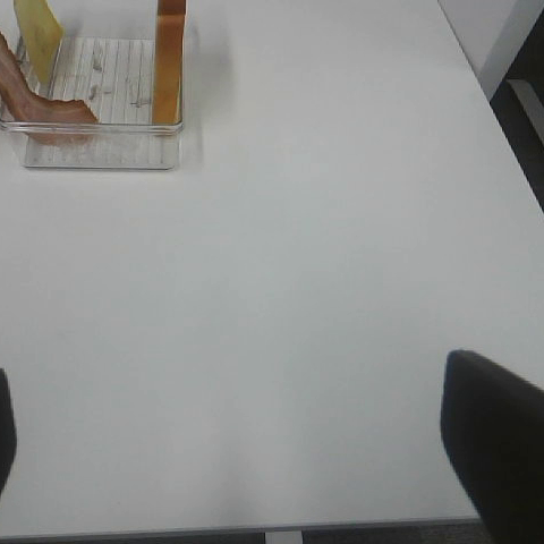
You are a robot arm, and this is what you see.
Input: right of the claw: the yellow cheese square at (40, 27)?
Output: Nope
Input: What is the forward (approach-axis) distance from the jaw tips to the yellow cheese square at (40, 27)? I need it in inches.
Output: Approx. 16.4 inches
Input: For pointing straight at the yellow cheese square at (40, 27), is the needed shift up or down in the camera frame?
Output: Up
